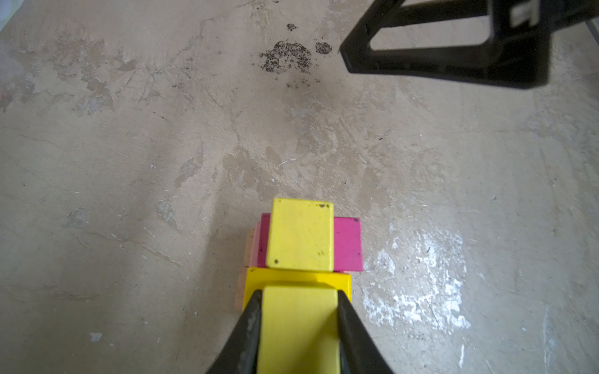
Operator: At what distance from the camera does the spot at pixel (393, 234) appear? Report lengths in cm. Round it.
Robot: 17 centimetres.
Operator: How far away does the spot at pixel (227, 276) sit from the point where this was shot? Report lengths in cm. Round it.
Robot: 16 centimetres.
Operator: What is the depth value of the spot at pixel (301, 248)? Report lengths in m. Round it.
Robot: 0.09 metres.
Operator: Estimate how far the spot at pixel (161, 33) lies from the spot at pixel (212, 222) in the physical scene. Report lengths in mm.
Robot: 224 millimetres.
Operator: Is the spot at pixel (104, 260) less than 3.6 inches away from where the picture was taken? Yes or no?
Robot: No.
